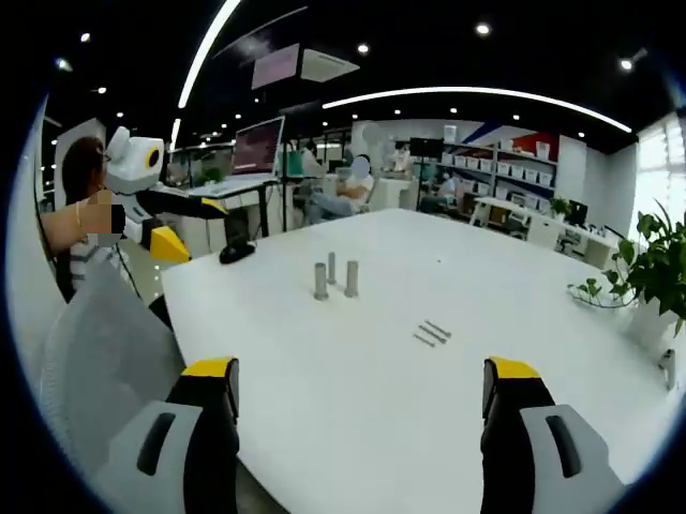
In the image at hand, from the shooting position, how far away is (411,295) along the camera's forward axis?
42.8 cm

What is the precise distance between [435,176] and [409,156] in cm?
79.3

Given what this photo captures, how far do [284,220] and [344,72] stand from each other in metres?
2.591

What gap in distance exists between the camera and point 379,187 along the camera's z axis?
3.619 metres

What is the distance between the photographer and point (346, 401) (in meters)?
0.215

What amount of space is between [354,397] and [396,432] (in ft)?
0.205

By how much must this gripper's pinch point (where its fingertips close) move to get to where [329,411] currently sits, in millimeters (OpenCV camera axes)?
(-30, 98, 75)

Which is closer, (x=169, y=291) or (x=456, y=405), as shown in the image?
(x=456, y=405)

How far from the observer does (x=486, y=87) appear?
8.312 ft

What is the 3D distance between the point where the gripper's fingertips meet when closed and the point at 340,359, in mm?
164

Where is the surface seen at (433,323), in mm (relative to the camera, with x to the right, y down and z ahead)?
(130, 104, 346)

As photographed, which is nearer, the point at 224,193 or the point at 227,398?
the point at 227,398

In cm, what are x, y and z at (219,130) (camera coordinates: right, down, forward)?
(-332.3, -321.6, 416.7)

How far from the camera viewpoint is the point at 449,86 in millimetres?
2968

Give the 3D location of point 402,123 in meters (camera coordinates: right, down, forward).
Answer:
(1.312, -3.733, 5.278)

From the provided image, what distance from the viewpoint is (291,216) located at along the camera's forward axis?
2.375 meters

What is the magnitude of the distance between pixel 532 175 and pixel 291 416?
5590 mm

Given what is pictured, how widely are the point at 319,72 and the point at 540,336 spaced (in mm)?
3873

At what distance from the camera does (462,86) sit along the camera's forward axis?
2813 millimetres

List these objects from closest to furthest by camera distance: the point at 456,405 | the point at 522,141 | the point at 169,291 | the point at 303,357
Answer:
the point at 456,405, the point at 303,357, the point at 169,291, the point at 522,141

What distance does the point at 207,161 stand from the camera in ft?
13.433

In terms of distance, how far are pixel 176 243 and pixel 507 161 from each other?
567.3 cm

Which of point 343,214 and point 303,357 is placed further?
point 343,214

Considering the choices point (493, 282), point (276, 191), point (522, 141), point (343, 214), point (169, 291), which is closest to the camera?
point (169, 291)

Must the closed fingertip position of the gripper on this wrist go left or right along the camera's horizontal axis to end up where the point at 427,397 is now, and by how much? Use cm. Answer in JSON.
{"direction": "right", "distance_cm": 8.0}

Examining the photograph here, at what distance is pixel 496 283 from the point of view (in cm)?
47.9

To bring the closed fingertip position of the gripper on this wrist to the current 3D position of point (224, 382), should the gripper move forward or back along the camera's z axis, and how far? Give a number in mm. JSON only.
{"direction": "back", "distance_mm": 53}
